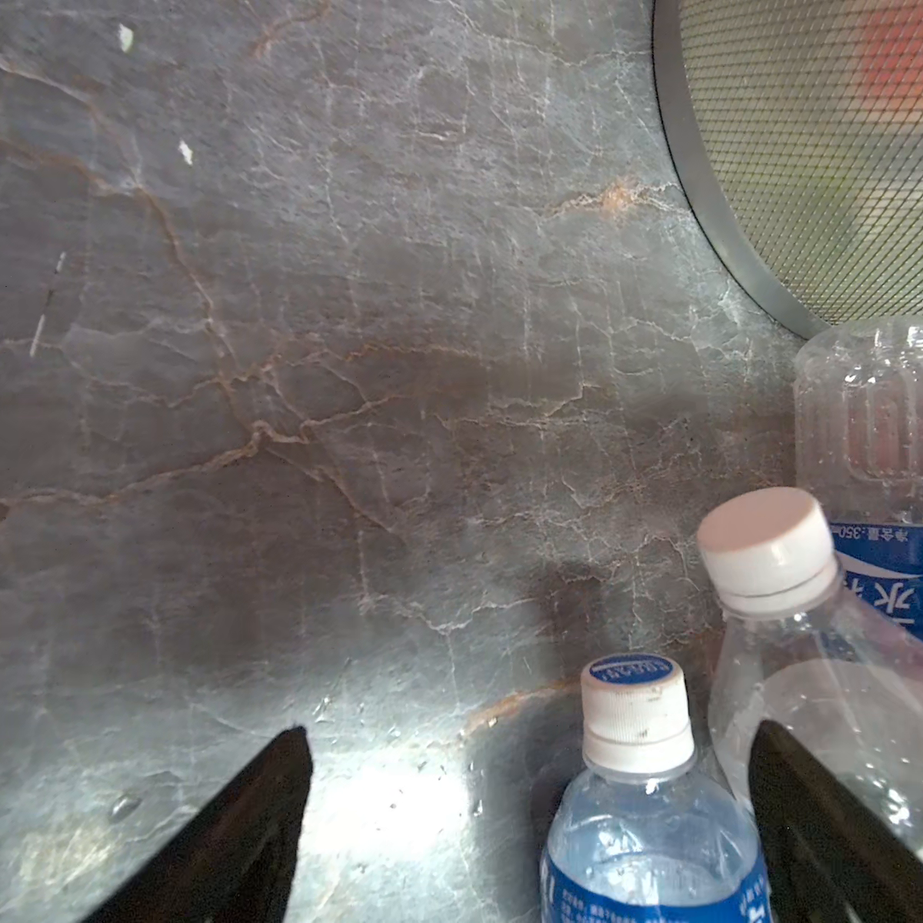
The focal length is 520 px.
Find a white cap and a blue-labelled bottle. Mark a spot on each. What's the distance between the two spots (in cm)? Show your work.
White cap: pixel (635, 703), depth ~ 13.8 cm
Blue-labelled bottle: pixel (651, 844), depth ~ 13.2 cm
Offset in the image plane ~ 3.1 cm
Depth offset = 13.8 - 13.2 = 0.6 cm
Straight-line distance = sqrt(offset in the image plane**2 + depth offset**2) = sqrt(3.1**2 + 0.6**2) = 3.2 cm
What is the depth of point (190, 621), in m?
0.133
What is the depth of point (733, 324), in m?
0.227
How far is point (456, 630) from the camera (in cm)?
16.3
